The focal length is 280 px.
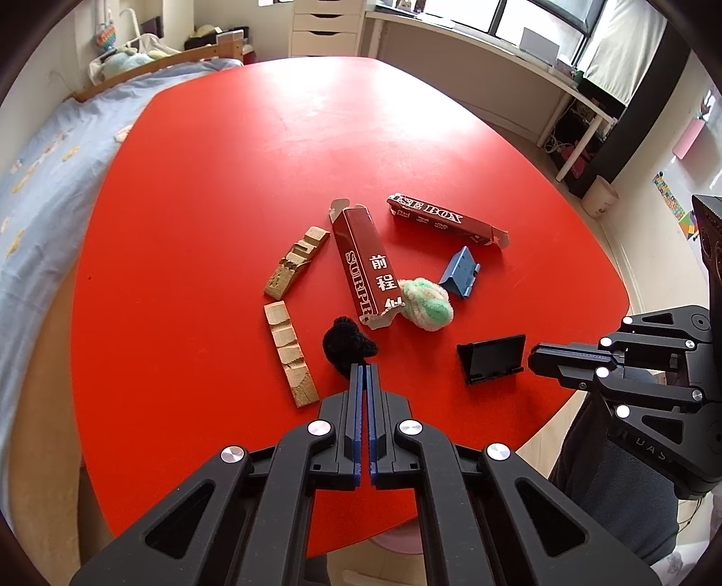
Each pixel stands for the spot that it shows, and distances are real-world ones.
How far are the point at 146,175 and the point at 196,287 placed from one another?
17.2 centimetres

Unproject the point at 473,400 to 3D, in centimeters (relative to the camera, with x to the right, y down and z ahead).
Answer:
(6.1, 5.4, 14.1)

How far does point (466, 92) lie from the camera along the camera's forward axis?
1.375 m

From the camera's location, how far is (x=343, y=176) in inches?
8.39

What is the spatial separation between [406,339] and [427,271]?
0.168 feet

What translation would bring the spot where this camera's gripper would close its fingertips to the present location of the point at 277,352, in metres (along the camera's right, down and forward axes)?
(-0.045, -0.010, 0.008)

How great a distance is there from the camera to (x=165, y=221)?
0.551 ft

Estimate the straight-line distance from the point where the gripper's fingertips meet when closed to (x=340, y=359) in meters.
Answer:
0.016

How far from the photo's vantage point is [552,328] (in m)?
0.172

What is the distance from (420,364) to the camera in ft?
0.482

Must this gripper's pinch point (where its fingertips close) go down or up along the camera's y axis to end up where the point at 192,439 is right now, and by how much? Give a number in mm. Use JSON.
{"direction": "down", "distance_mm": 33}

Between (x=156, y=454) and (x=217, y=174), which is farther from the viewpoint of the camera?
(x=217, y=174)

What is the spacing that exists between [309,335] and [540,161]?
1.973 meters

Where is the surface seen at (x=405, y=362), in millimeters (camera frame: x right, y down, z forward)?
(22, 31, 146)

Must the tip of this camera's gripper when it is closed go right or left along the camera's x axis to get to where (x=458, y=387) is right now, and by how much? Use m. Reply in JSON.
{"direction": "right", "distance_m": 0.052}

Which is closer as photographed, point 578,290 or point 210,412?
point 210,412

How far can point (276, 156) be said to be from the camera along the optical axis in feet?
0.712

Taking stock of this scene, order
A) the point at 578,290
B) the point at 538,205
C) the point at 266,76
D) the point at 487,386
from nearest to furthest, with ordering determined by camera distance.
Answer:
1. the point at 487,386
2. the point at 578,290
3. the point at 538,205
4. the point at 266,76

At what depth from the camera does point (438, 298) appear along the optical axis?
14.5cm

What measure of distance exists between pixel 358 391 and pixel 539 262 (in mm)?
197

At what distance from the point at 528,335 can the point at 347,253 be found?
0.134 m

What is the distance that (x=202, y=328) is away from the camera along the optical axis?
0.450 ft

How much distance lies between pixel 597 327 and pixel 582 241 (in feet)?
0.368

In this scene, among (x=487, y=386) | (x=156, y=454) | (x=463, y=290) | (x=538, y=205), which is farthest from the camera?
(x=538, y=205)

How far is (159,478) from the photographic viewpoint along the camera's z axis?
0.093 meters

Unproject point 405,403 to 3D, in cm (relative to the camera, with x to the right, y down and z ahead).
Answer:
(1.5, 3.6, 9.5)
